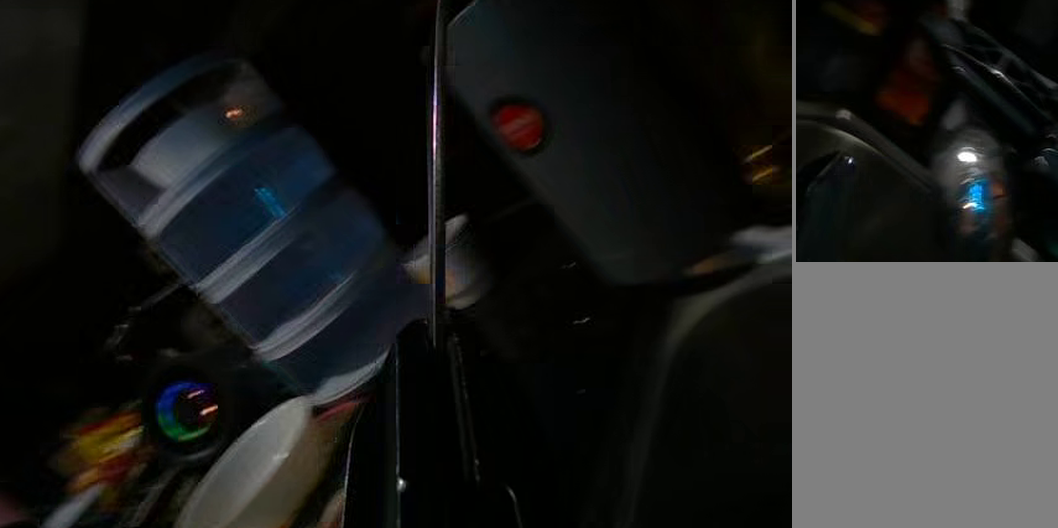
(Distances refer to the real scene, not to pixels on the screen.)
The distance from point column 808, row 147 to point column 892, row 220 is 6.2 inches.
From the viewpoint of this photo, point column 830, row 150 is 27.1 inches away.
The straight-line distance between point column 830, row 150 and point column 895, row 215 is 5.1 inches.
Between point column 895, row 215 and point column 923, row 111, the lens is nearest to point column 895, row 215.
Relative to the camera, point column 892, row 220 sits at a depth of 27.0 inches.
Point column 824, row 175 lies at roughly 3.8 inches from the camera.
